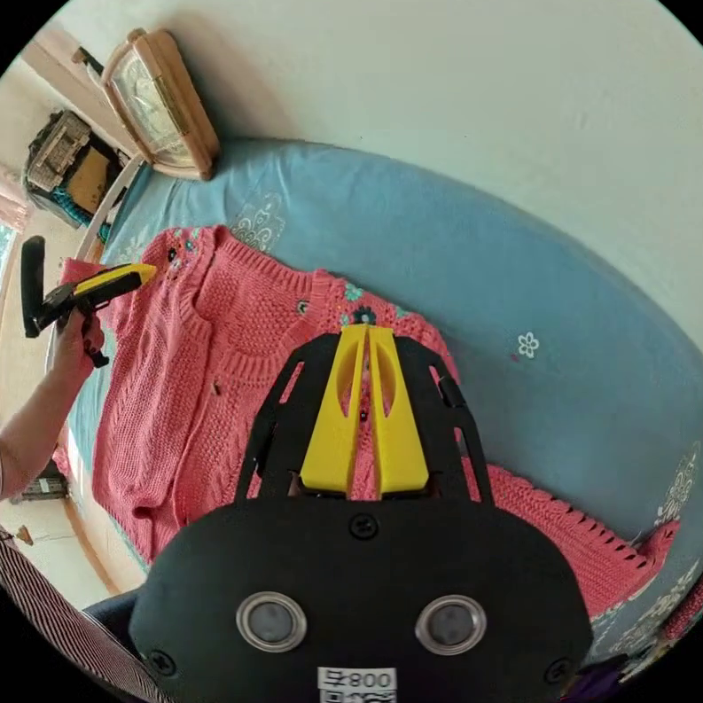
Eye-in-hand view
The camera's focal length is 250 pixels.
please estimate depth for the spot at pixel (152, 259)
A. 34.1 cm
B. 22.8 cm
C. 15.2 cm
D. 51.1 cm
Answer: A
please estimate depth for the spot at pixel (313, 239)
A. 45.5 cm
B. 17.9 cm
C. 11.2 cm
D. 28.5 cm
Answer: D
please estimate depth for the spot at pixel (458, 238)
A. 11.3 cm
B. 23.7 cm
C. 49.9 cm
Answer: B
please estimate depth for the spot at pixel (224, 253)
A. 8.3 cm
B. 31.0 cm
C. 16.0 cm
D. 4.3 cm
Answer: B
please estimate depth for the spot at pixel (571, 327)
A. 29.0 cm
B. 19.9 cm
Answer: B
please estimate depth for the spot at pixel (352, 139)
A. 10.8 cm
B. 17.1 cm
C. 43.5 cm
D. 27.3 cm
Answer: D
